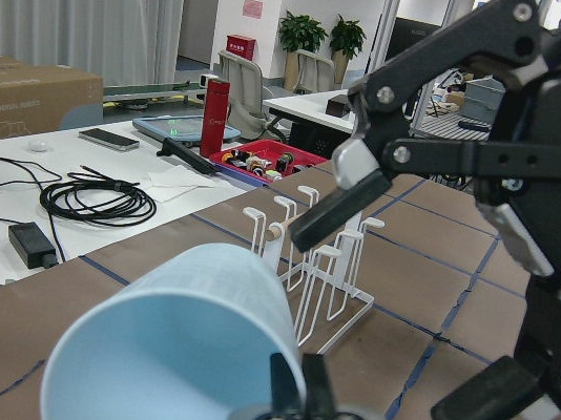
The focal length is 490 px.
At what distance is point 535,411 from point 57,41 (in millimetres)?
4117

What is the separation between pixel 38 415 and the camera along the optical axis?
18.18 inches

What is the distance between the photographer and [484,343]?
28.09 inches

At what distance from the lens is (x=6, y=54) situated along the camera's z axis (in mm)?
3370

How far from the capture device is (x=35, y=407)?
46.8 cm

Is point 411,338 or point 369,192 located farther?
point 411,338

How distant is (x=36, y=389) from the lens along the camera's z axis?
1.604 feet

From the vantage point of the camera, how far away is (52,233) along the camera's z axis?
35.16 inches

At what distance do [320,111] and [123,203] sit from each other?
138.6 centimetres

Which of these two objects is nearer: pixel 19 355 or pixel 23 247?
pixel 19 355

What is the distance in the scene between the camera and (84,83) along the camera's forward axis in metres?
3.052

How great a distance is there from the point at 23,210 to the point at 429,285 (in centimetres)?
77.9

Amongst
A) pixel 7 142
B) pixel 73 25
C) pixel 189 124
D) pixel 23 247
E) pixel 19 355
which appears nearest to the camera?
pixel 19 355

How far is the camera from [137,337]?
195mm

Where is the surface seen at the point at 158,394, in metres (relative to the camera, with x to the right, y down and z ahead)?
(-0.050, 0.075, 0.198)

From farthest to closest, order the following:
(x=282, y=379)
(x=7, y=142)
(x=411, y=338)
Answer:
1. (x=7, y=142)
2. (x=411, y=338)
3. (x=282, y=379)

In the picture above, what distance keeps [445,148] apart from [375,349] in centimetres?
54.6

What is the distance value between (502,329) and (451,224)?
382 mm

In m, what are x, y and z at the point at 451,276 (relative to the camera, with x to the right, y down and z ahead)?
(0.305, 0.119, 0.881)

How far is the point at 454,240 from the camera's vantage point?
1024 mm

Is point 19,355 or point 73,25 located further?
point 73,25

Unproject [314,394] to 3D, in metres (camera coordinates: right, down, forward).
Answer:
(0.009, 0.049, 0.131)

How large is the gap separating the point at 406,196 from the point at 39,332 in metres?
0.893
